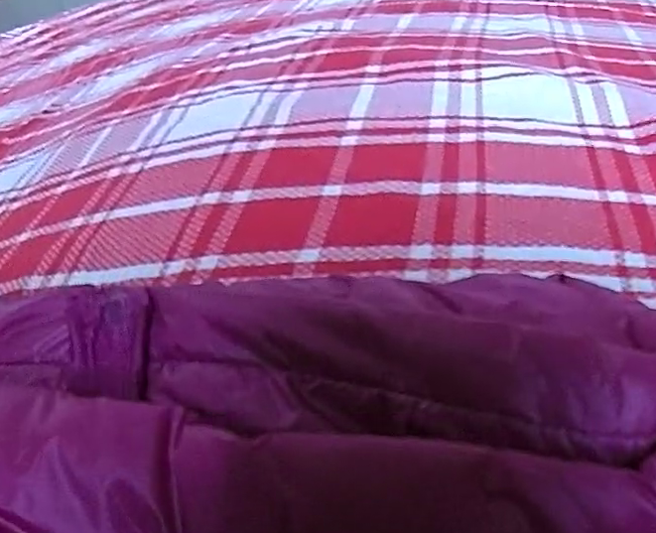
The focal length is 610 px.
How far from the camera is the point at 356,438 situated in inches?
3.72

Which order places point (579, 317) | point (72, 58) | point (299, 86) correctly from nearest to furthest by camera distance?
point (579, 317) → point (299, 86) → point (72, 58)

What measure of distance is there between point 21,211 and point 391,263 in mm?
222

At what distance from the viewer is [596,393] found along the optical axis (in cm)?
9.4

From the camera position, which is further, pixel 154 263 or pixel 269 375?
pixel 154 263

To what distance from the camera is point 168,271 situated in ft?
0.724

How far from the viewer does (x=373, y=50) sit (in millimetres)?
378

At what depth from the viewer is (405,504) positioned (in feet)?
0.283

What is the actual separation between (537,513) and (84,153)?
1.109ft

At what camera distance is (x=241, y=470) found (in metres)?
0.095

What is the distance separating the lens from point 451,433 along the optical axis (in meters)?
0.099

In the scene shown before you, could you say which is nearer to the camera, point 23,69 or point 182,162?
point 182,162

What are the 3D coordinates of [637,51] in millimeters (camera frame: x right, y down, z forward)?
(189, -152, 343)

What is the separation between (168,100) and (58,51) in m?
0.470

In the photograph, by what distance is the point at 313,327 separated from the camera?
0.116m

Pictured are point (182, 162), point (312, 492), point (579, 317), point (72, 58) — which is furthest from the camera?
point (72, 58)

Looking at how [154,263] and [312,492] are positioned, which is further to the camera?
[154,263]

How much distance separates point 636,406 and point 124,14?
0.920m

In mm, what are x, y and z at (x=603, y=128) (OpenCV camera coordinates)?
(119, -68, 249)

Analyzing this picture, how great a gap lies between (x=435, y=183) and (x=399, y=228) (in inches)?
1.25

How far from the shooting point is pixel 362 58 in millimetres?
365

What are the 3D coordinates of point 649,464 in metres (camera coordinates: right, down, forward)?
(0.053, 0.031, 0.087)

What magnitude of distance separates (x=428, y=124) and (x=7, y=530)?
232 mm
